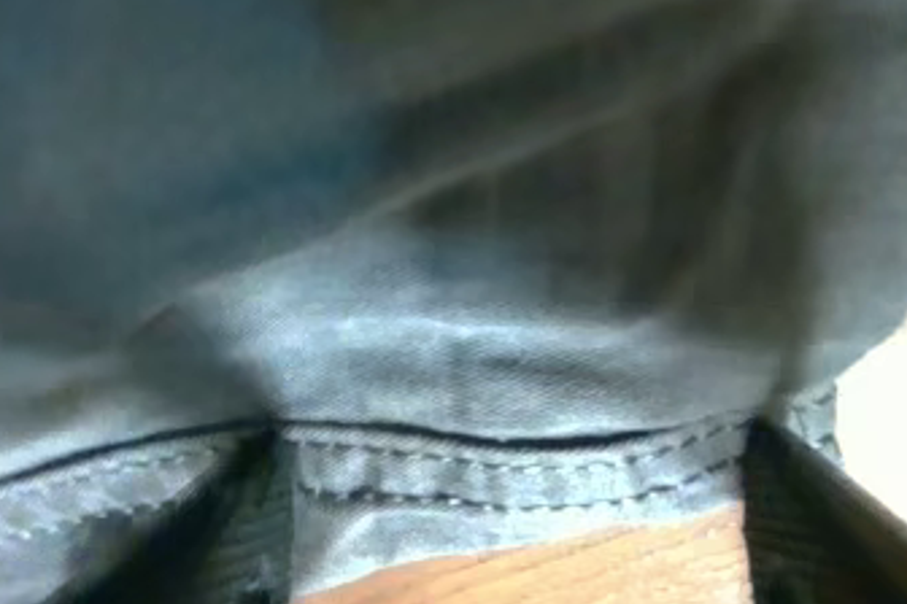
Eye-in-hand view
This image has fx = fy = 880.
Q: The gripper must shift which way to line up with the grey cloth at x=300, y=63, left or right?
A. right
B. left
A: B
